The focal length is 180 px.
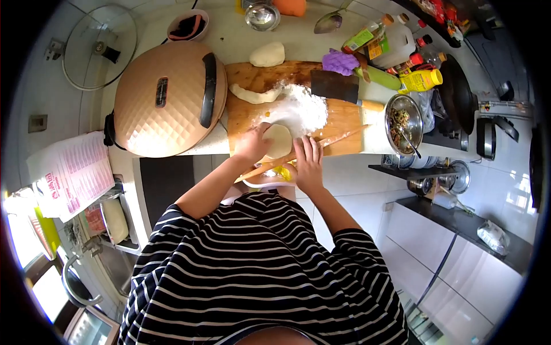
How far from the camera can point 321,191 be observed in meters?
0.441

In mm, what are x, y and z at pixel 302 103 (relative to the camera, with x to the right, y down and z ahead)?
(87, -184, 474)

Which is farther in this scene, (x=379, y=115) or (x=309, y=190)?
(x=379, y=115)

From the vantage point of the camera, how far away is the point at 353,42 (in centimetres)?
39.4

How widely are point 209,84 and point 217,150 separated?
212 mm

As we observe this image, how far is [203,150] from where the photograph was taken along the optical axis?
0.489 metres

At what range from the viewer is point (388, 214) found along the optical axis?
1398 mm

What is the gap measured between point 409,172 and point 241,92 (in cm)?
101.2

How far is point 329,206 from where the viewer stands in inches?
16.26

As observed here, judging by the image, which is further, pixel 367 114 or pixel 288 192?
pixel 288 192

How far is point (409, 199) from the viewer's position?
1250 mm

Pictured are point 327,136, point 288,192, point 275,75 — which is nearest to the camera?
point 275,75

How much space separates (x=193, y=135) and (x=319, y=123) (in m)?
0.347

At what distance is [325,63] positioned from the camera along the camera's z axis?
17.56 inches

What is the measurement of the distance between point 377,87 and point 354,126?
201 mm

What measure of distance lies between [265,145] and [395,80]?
511 millimetres

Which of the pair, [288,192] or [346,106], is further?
[288,192]

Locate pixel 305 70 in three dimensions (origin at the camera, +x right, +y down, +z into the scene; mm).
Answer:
(99, -289, 460)

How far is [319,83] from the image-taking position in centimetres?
45.8

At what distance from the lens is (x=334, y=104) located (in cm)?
48.4

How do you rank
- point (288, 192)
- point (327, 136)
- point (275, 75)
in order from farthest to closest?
point (288, 192) > point (327, 136) > point (275, 75)

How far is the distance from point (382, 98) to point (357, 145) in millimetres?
227

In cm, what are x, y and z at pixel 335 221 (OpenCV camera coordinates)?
(15.2, 12.8, 39.0)
